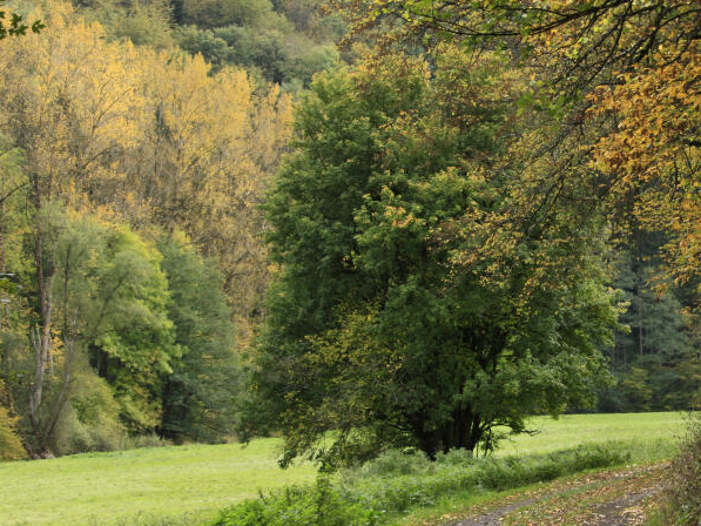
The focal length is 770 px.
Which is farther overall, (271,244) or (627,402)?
(627,402)

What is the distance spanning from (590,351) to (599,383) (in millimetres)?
973

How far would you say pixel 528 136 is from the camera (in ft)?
41.3

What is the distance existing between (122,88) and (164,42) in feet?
52.2

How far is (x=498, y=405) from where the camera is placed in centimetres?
2022

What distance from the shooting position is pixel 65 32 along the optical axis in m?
41.4

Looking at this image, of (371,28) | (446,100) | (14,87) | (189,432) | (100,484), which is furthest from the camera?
(189,432)

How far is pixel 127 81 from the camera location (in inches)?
1699

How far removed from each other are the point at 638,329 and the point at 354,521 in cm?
5574

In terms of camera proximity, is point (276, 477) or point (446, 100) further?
point (276, 477)

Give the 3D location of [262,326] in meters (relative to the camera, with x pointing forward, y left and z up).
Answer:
(25.12, 2.84, -2.10)

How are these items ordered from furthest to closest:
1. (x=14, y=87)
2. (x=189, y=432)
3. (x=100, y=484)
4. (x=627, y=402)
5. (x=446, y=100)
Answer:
1. (x=627, y=402)
2. (x=189, y=432)
3. (x=14, y=87)
4. (x=100, y=484)
5. (x=446, y=100)

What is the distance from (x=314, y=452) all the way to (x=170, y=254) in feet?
89.7

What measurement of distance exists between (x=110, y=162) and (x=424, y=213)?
98.5ft

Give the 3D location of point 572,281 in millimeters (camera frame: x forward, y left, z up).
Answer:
(15336, -4513, -372)

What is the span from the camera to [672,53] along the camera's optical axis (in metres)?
7.64

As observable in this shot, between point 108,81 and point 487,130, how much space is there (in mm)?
28509

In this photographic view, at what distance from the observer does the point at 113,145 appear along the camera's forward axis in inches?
1731

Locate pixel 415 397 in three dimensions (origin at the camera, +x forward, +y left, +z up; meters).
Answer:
(20.62, -1.76, -3.66)

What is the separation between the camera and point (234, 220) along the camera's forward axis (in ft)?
170

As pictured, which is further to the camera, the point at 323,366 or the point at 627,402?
the point at 627,402

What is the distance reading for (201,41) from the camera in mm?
60321

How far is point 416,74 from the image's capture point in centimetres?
2130
